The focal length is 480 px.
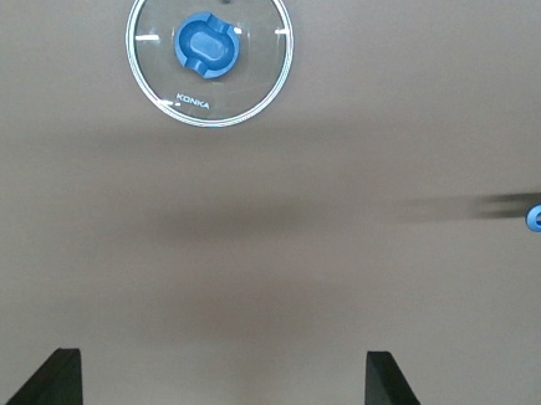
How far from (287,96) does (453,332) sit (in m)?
0.37

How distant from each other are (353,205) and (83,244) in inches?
12.34

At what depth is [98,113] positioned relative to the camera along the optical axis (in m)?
0.50

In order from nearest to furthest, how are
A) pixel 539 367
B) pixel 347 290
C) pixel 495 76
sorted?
pixel 495 76 < pixel 347 290 < pixel 539 367

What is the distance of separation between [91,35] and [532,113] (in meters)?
0.48

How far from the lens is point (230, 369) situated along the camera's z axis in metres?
0.62

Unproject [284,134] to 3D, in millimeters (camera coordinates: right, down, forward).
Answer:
(15, -75, 526)

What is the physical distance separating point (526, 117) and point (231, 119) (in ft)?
1.08

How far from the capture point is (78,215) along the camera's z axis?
538 mm

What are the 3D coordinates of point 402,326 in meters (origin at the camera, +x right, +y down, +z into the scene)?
(0.165, 0.155, 0.618)

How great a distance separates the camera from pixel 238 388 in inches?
24.91

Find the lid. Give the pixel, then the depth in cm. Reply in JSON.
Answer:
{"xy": [212, 60], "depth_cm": 44.6}

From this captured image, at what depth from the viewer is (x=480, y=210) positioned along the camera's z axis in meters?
0.57

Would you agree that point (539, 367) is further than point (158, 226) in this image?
Yes

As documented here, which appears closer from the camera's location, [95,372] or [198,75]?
[198,75]

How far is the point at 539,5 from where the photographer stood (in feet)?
1.64

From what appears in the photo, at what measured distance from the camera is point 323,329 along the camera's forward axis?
61.2 centimetres

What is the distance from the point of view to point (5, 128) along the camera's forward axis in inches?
19.69
